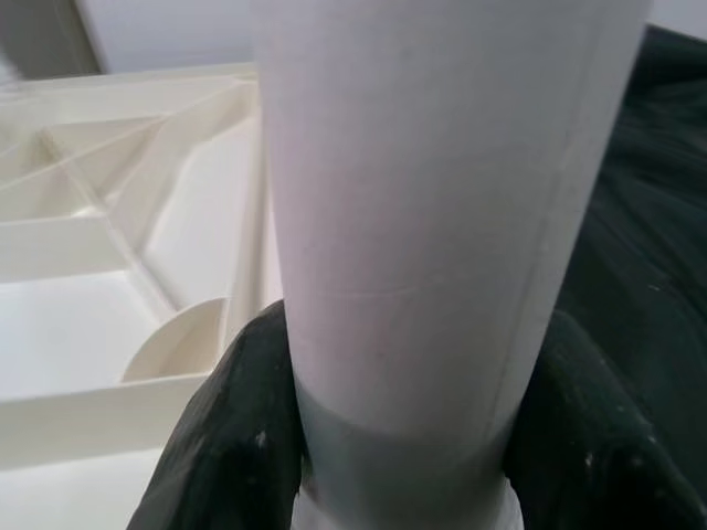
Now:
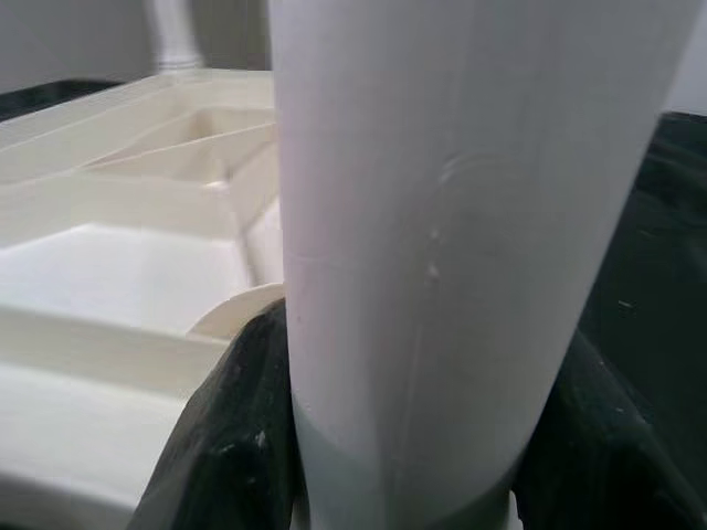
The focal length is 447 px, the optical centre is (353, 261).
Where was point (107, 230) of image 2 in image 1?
out of view
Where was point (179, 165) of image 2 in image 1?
[36, 198]
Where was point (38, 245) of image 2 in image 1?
out of view
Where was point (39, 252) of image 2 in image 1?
out of view
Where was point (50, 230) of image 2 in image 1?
out of view
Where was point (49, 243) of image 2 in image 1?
out of view
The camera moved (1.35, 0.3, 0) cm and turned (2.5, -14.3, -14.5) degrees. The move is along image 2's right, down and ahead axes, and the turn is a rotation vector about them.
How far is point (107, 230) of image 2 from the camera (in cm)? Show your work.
Match in image 1: out of view, so can't triangulate
Estimated depth ≈ 25.3 cm
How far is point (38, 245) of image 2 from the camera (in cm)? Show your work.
Match in image 1: out of view, so can't triangulate
Estimated depth ≈ 24.4 cm
